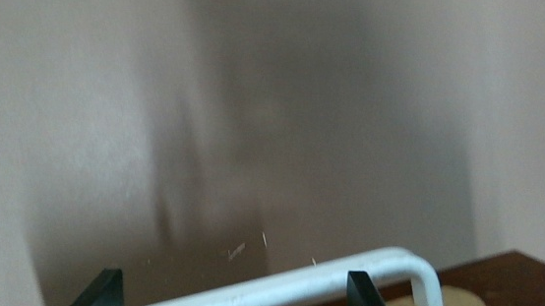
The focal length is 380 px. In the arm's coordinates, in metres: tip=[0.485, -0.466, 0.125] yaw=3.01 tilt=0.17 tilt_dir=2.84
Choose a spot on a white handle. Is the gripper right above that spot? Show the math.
White handle: at (275, 293)
Where the gripper would land: (217, 196)
Offset right in the picture ≈ 0.019 m
Offset up in the picture ≈ -0.011 m
Picture right, in the arm's axes = (cos(yaw), sin(yaw)) = (cos(3.01), sin(3.01)) = (-0.991, 0.131)
Picture up, in the arm's axes = (-sin(yaw), cos(yaw)) = (-0.131, -0.991)
Move = offset right × picture right + offset up × picture up = 0.019 × (-0.991, 0.131) + (-0.011) × (-0.131, -0.991) = (-0.017, 0.013) m
New position = tip + move = (0.485, -0.466) + (-0.017, 0.013) = (0.468, -0.453) m
Length of the move = √((-0.017)² + 0.013²) = 0.021 m
Lined up (within 0.02 m)? 0.021 ≥ 0.02, so no
